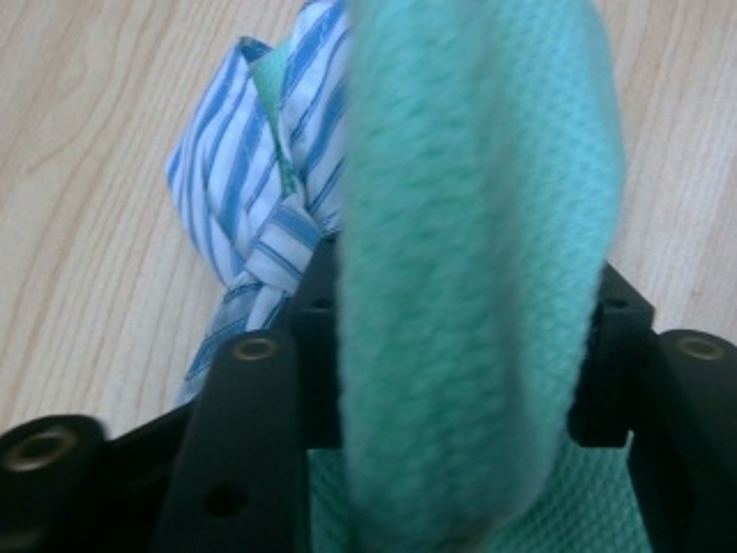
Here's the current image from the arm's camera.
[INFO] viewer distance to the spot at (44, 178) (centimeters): 16.2
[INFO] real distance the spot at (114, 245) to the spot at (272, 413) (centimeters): 11.4
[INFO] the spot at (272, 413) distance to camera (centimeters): 6.4
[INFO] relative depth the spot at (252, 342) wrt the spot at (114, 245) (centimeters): -7.5
